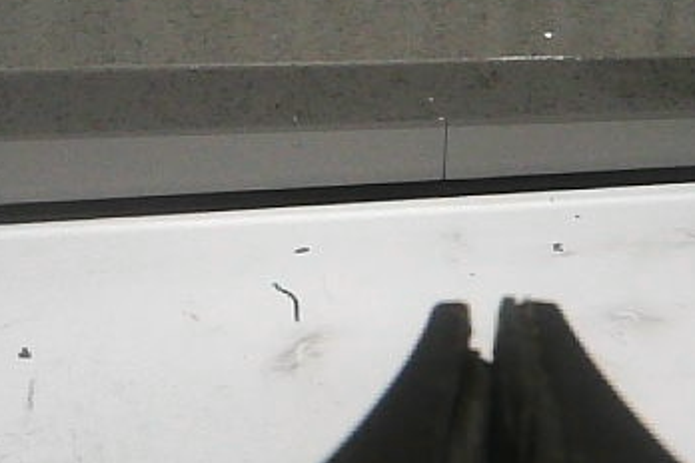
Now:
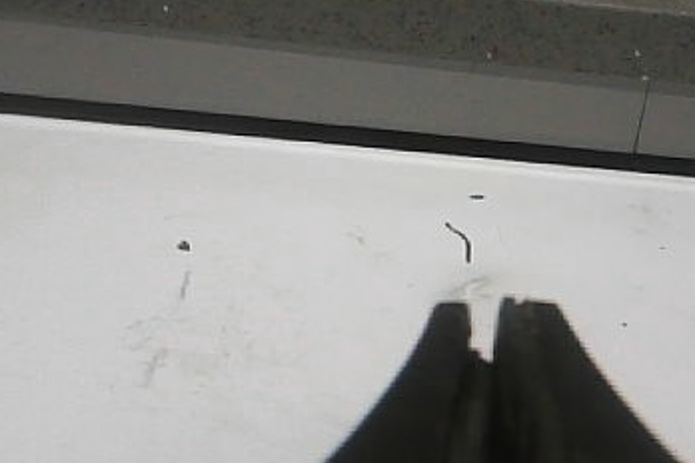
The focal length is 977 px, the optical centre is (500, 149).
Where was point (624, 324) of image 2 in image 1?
hidden
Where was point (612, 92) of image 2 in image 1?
[414, 133]
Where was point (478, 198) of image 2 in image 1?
[302, 251]
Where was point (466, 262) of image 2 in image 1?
[295, 321]
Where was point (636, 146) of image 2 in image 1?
[443, 173]
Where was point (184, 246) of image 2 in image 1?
[25, 354]
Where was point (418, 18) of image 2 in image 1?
[221, 95]
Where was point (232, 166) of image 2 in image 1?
[62, 258]
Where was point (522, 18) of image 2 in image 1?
[320, 82]
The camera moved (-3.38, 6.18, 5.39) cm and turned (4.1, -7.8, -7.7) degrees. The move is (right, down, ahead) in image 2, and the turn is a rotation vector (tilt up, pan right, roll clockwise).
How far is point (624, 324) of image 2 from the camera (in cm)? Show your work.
Match in image 1: hidden, so can't triangulate
Estimated depth ≈ 42.0 cm
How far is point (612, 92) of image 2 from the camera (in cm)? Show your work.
Match in image 1: (414, 133)
Lens distortion: small
Without the rotation = (414, 133) rotated by (-4.1, 7.8, 7.7) degrees = (545, 200)
Shift in y = 200 − 92 = 108 px
Pixels from centre = 200 − 149 = 51 px
Depth = (focal length × move down − pixels from centre × move ahead) / shift = (977 × 6.18 − 51 × 5.39) / 108 = (6037.86 − 274.89) / 108 = 5762.97 / 108 = 53.4 cm
